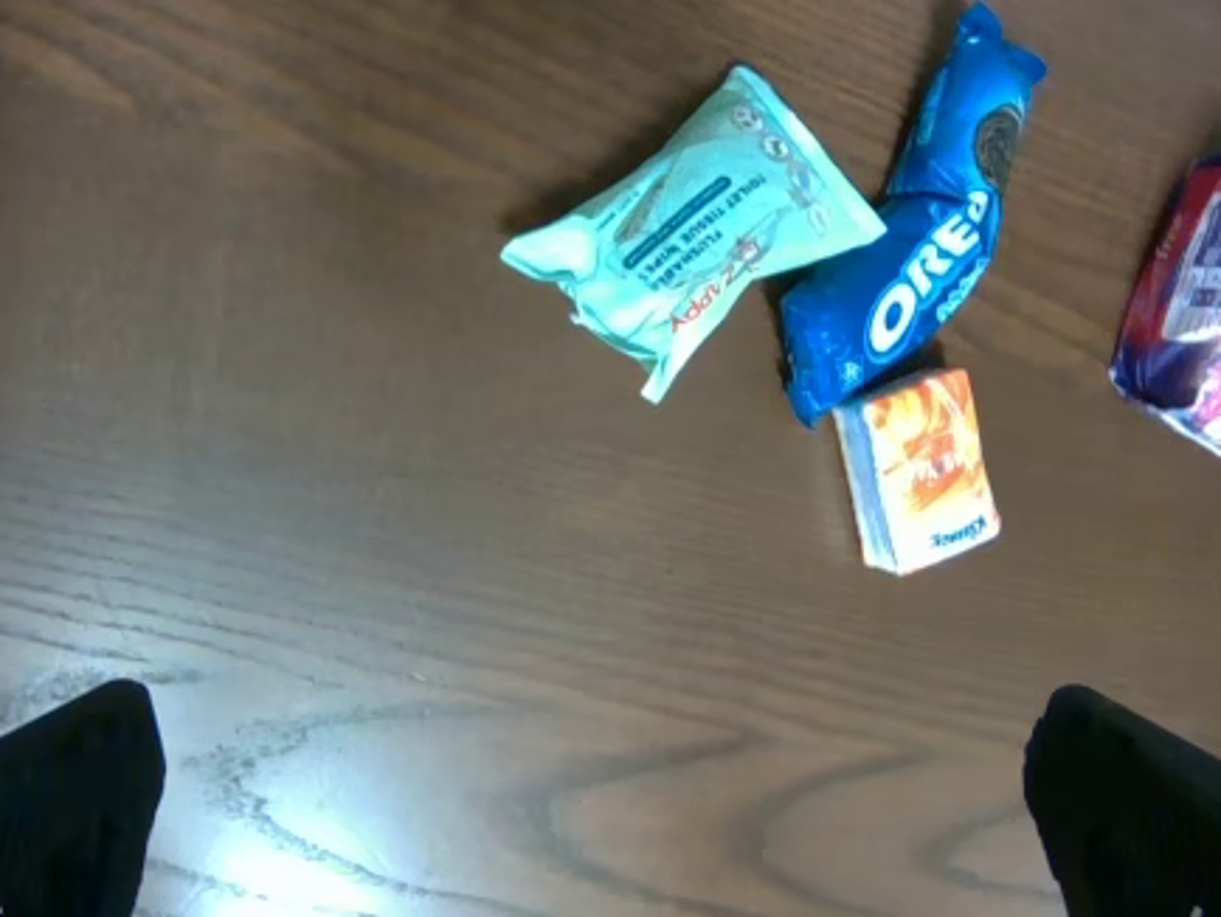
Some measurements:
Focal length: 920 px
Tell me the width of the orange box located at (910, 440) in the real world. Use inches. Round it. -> Approx. 2 inches.
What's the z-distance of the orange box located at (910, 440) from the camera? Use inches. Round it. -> Approx. 14 inches.
